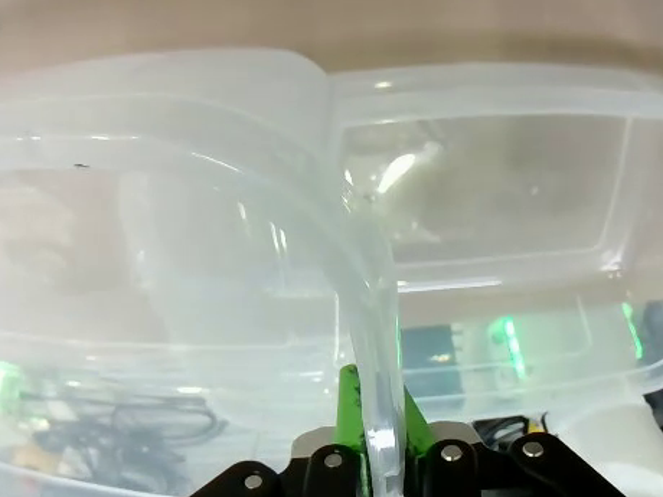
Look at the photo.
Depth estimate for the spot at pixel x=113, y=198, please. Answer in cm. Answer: ~30.0 cm
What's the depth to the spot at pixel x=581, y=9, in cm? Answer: ~24.5 cm
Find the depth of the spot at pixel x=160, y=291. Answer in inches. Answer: ~12.9 in
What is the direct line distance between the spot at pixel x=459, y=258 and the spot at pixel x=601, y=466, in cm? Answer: ~24.4 cm
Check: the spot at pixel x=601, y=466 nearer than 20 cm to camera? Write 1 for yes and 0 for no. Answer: 0
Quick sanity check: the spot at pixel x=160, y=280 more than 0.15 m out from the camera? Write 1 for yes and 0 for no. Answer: 1
